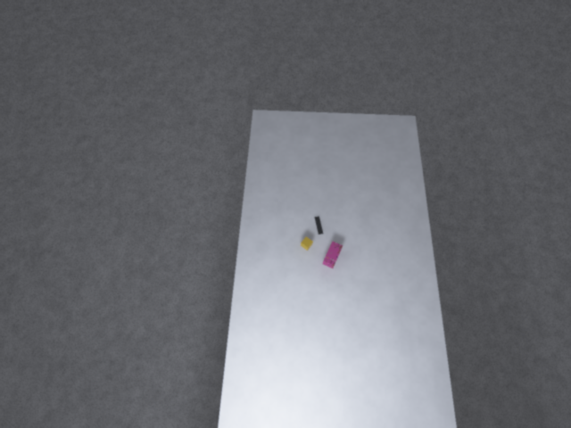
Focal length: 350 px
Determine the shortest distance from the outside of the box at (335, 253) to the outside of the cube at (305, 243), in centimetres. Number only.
5.6
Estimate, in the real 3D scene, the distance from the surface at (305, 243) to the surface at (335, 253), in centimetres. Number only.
10.0
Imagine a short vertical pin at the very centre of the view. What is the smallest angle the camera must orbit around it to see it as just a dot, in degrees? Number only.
25
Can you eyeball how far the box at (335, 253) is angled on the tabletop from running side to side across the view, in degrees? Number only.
64
